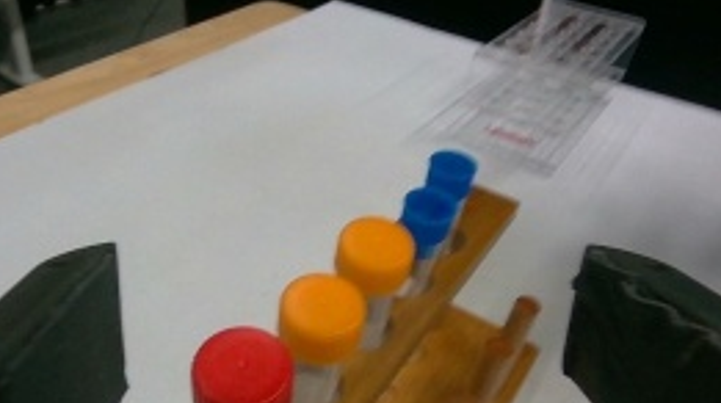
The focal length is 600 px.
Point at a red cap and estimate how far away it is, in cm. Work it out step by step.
Position in the image: (244, 362)
Opposite edges: (194, 382), (291, 382)
Apparent span = 291 - 194 = 97 px
Actual span ≈ 1.9 cm
Depth = focal length * actual span / apparent span = 600 * 1.9 / 97 = 11.8 cm
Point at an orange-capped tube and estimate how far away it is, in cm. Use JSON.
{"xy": [377, 247], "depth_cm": 16.1}
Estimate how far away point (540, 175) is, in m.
0.433
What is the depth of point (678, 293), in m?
0.079
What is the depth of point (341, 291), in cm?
14.5
